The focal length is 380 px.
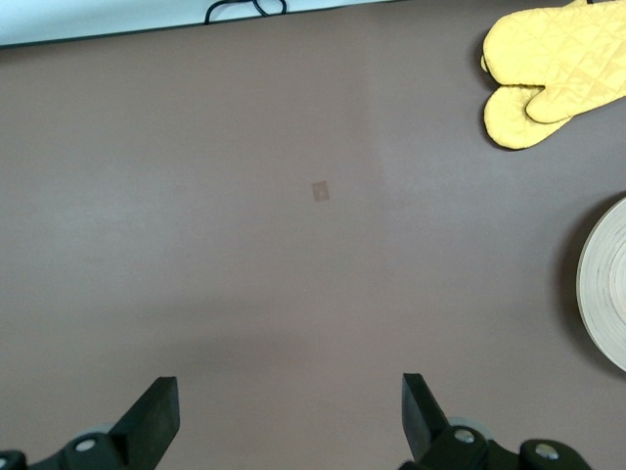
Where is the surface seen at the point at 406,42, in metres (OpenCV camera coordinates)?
(0.140, -0.304, 0.582)

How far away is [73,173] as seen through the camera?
0.616 m

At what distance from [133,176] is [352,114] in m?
0.365

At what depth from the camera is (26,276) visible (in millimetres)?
623

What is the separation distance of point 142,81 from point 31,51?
0.629 ft

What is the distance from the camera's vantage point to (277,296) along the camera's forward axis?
0.601 metres

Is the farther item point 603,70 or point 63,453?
point 603,70

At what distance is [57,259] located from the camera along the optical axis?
0.620 m

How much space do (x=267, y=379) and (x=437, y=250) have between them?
13.28 inches

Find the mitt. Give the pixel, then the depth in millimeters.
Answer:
(552,73), 547 millimeters

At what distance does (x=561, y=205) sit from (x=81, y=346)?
0.798 m

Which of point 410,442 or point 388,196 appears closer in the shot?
point 410,442

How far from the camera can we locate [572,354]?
0.578 meters

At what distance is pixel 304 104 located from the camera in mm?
593

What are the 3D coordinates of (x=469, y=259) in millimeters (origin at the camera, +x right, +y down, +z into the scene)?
(238, 32, 583)

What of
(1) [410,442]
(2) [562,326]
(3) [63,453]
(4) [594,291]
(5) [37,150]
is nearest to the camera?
(3) [63,453]

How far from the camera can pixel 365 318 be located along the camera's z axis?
0.593m

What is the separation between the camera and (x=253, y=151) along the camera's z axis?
599 millimetres
